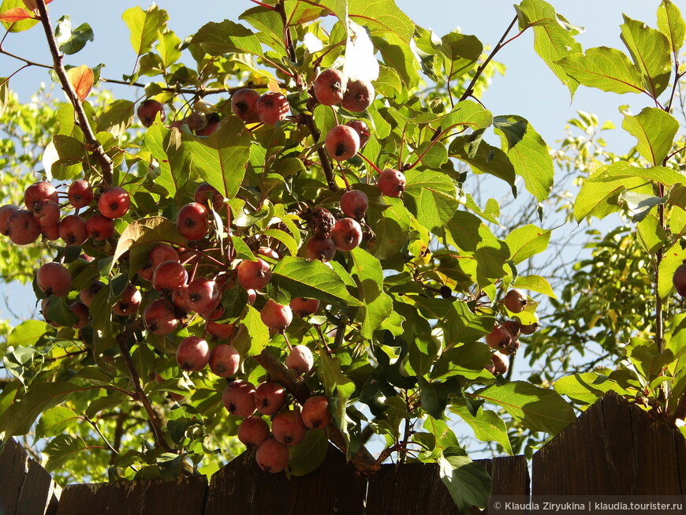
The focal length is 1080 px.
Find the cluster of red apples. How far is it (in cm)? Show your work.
Position in the image: (508, 333)
Opposite edges: (494, 375), (521, 291)
Size in the image = sqrt((521 - 494)^2 + (375 - 291)^2) = 88 px
Physical size ≈ 9.0 cm
Distance from the camera = focal length * physical size / size in the image = 1080 * 9.0 / 88 = 110.5 cm
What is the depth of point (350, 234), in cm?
95.4
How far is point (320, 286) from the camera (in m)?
0.90
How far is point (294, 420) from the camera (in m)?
0.94
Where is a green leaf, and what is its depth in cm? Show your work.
Position in the image: (531, 405)
Opposite edges: (479, 389), (572, 420)
Size in the image = sqrt((572 - 479)^2 + (420 - 389)^2) = 98 px
Physical size ≈ 8.4 cm
Distance from the camera = focal length * physical size / size in the image = 1080 * 8.4 / 98 = 92.6 cm
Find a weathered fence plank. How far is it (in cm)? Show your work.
Position in the image: (432, 489)
Opposite edges: (367, 497), (528, 473)
Size in the image = sqrt((528 - 367)^2 + (497 - 473)^2) = 163 px
Physical size ≈ 13.2 cm
Distance from the camera = focal length * physical size / size in the image = 1080 * 13.2 / 163 = 87.5 cm
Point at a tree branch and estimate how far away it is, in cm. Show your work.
Position in the image: (136, 378)
Opposite edges: (39, 0), (168, 451)
Size in the image = sqrt((168 - 39)^2 + (451 - 0)^2) = 469 px
Physical size ≈ 45.1 cm
Distance from the camera = focal length * physical size / size in the image = 1080 * 45.1 / 469 = 103.9 cm
